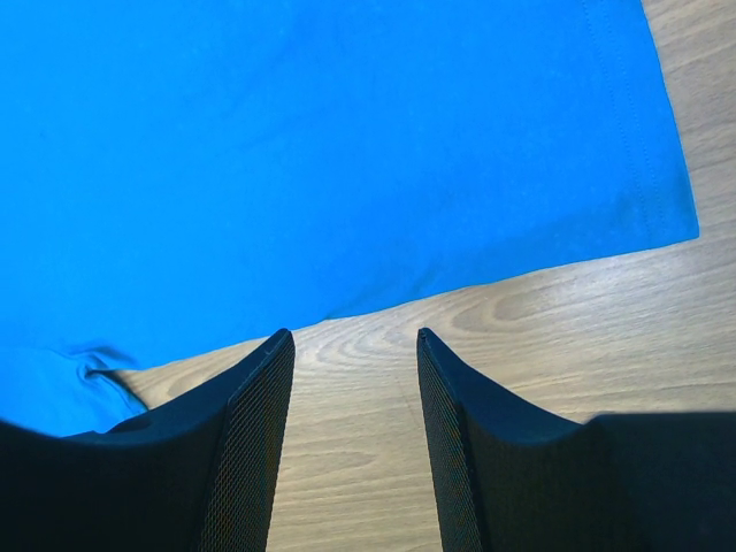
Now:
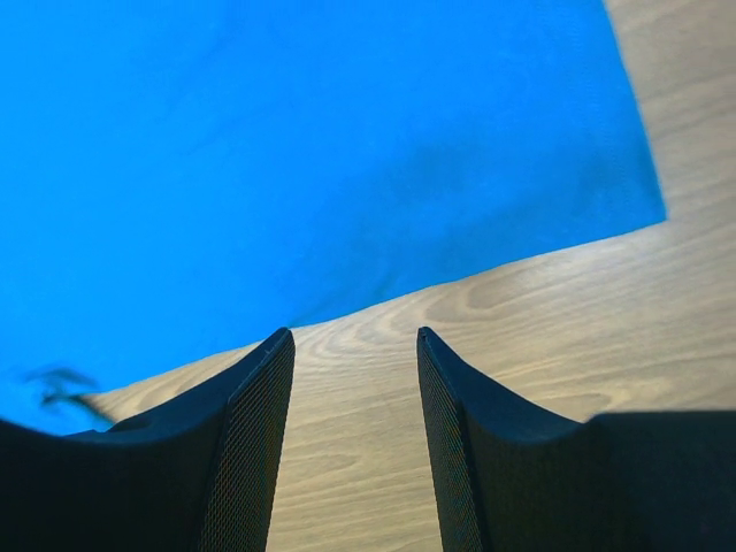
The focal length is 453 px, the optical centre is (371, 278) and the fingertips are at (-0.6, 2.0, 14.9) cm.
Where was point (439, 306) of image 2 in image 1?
[467, 315]
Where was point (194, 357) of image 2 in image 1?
[232, 340]
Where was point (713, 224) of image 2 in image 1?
[733, 257]
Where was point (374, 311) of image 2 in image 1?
[404, 314]
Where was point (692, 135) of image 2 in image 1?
[719, 171]
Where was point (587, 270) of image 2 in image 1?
[610, 291]
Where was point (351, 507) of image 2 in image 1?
[363, 506]
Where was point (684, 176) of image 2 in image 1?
[709, 209]
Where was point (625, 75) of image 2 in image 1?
[669, 106]
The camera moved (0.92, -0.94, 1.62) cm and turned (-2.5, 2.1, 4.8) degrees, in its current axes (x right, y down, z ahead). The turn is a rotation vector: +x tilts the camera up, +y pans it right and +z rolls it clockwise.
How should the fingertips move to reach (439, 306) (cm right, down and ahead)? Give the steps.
Match in image 1: (467, 315)
Lens distortion: small
Corrected for the turn = (467, 315) rotated by (2.5, -2.1, -4.8) degrees = (452, 288)
Disparity in y = 288 − 306 = -18 px
Pixels from centre = 288 − 278 = 10 px
Depth = (focal length × move down − pixels from centre × move ahead) / disparity = (453 × (-0.94) − 10 × 1.62) / (-18) = (-425.82 − 16.2) / (-18) = -442.02 / (-18) = 24.6 cm
Right of the camera = (x − centre x) × depth / focal length = (439 − 371) × 24.6 / 453 = 3.7 cm
Down from the camera = (y − centre y) × depth / focal length = (306 − 278) × 24.6 / 453 = 1.5 cm
From the fingertips = (right, down, depth) − fingertips = (3.7, 1.5, 24.6) − (-0.6, 2.0, 14.9) = (4.3, -0.5, 9.7) cm
Between the fingers? no
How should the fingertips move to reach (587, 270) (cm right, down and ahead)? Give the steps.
Match in image 1: (610, 291)
Lens distortion: small
Corrected for the turn = (610, 291) rotated by (2.5, -2.1, -4.8) degrees = (589, 252)
Disparity in y = 252 − 270 = -18 px
Pixels from centre = 252 − 278 = -26 px
Depth = (focal length × move down − pixels from centre × move ahead) / disparity = (453 × (-0.94) − (-26) × 1.62) / (-18) = (-425.82 − (-42.12)) / (-18) = -383.7 / (-18) = 21.3 cm
Right of the camera = (x − centre x) × depth / focal length = (587 − 371) × 21.3 / 453 = 10.2 cm
Down from the camera = (y − centre y) × depth / focal length = (270 − 278) × 21.3 / 453 = -0.4 cm
From the fingertips = (right, down, depth) − fingertips = (10.2, -0.4, 21.3) − (-0.6, 2.0, 14.9) = (10.8, -2.4, 6.4) cm
Between the fingers? no
